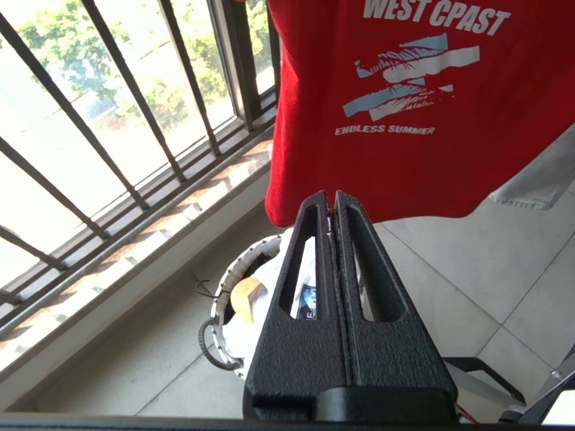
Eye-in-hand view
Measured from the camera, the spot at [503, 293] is 119.4 cm away.
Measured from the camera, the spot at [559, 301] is 118.8 cm away.
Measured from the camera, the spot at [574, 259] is 124.4 cm away.
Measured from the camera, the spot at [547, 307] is 118.3 cm away.
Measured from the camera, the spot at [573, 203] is 133.3 cm away.
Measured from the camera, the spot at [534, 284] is 120.9 cm away.
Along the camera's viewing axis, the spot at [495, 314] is 116.8 cm out.
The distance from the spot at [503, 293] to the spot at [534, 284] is 11.4 cm.
